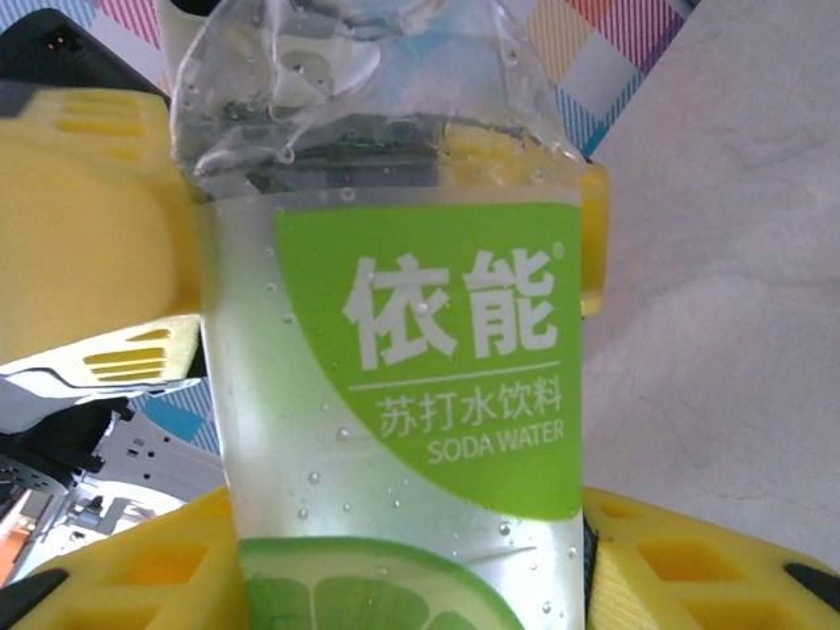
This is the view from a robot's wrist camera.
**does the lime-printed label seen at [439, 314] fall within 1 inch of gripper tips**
No.

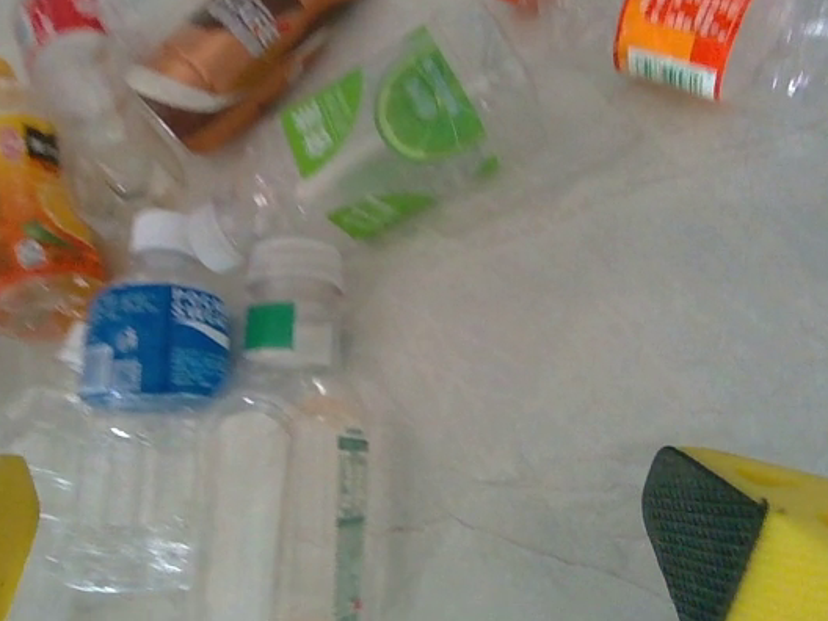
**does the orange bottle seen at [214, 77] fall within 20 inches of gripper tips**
Yes.

